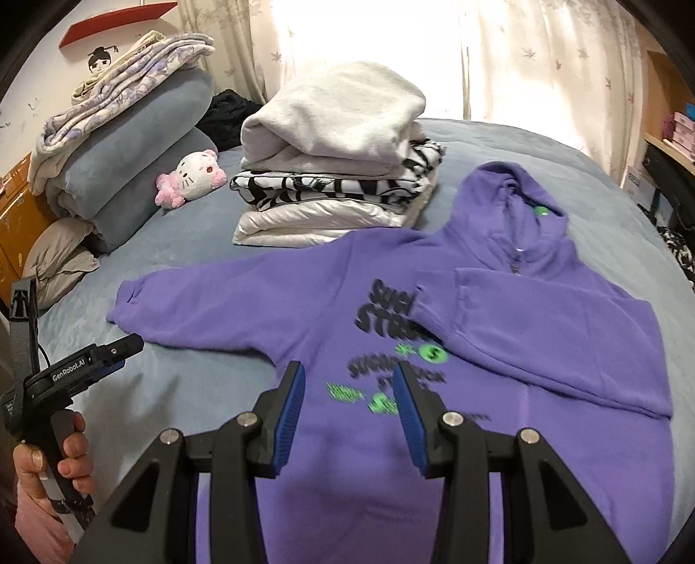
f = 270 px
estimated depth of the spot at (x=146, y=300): 356 mm.
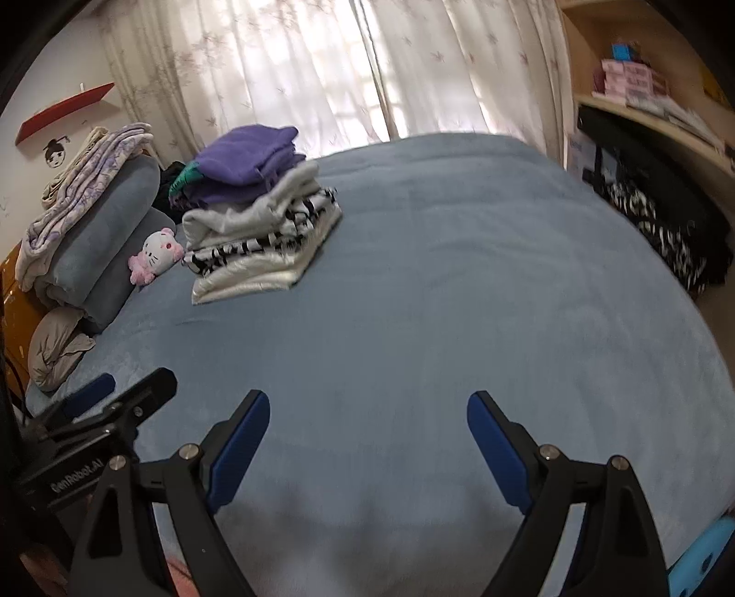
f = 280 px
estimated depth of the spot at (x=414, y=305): 398 mm.
